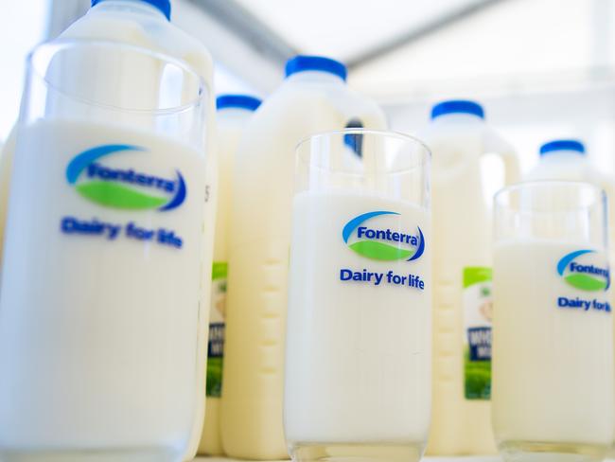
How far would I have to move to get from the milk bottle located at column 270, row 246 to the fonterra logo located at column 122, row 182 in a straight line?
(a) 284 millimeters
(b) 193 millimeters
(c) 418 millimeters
b
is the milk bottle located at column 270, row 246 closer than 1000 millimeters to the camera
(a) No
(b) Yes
b
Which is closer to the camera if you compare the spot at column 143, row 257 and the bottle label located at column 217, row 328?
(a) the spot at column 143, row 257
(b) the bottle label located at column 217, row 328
a
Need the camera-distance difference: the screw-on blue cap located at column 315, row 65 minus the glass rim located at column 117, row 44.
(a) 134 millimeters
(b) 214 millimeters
b
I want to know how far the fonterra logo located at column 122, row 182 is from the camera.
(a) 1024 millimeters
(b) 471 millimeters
b
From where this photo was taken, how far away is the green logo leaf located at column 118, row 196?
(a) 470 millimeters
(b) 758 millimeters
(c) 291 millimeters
a
